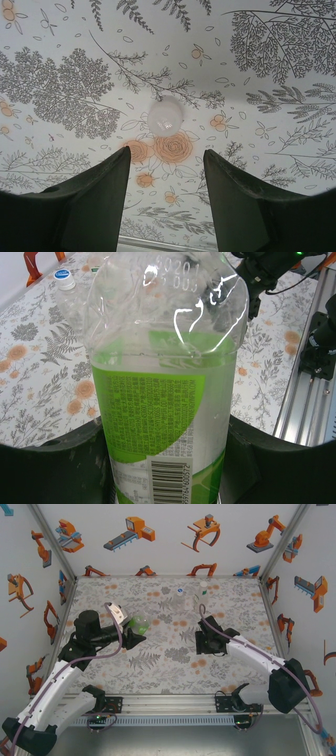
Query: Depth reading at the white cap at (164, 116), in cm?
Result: 19.2
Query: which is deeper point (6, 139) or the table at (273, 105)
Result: point (6, 139)
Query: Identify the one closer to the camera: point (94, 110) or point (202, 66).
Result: point (202, 66)
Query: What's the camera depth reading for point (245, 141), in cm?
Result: 20.1
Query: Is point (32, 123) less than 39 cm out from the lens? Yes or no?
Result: Yes.
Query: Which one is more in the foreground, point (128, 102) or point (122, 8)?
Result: point (122, 8)
